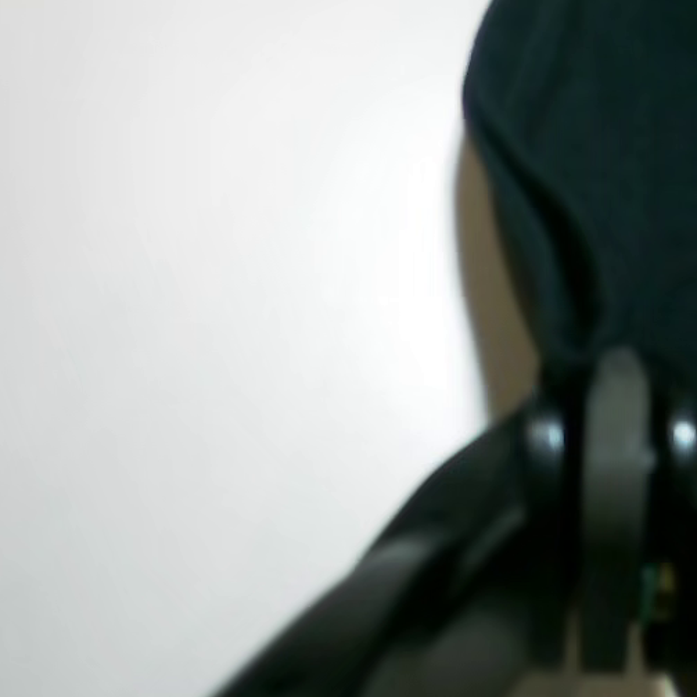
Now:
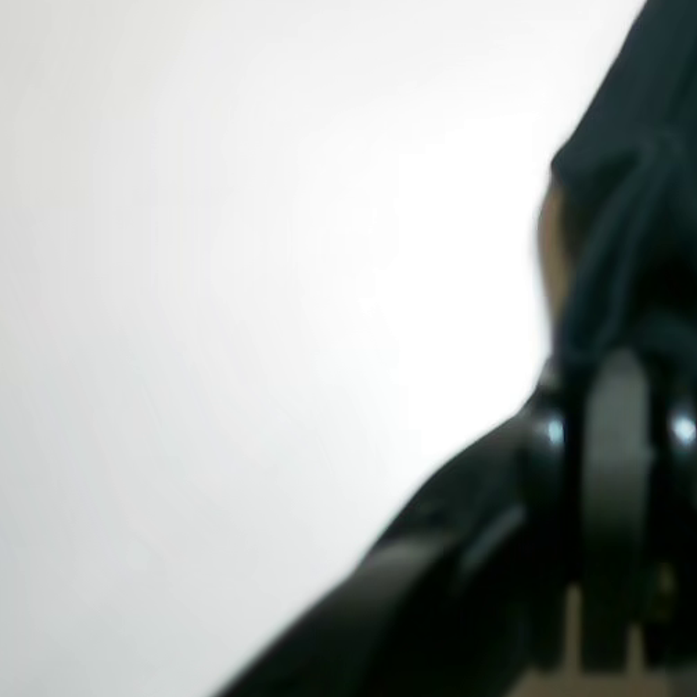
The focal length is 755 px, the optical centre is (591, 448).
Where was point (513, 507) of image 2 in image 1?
on the gripper
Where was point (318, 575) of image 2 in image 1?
[180, 318]
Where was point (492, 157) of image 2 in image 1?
out of view
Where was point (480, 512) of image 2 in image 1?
on the gripper
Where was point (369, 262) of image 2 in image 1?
out of view
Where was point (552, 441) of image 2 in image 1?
on the gripper
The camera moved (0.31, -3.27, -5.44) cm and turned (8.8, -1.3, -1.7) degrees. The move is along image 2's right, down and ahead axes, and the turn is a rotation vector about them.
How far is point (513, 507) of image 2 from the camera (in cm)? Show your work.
In image 1: it moves with the camera, so can't triangulate
Estimated depth ≈ 9.1 cm
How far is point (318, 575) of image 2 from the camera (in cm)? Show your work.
In image 1: (180, 318)
Lens distortion: small
With the camera's turn undone = (180, 318) rotated by (-8.8, 1.3, 1.7) degrees = (210, 425)
Shift in y = 425 - 575 = -150 px
Pixels from centre = 425 - 448 = -23 px
Depth = (focal length * move down - pixels from centre * move ahead) / shift = (755 * (-3.27) - (-23) * (-5.44)) / (-150) = (-2468.85 - 125.12) / (-150) = -2593.97 / (-150) = 17.3 cm
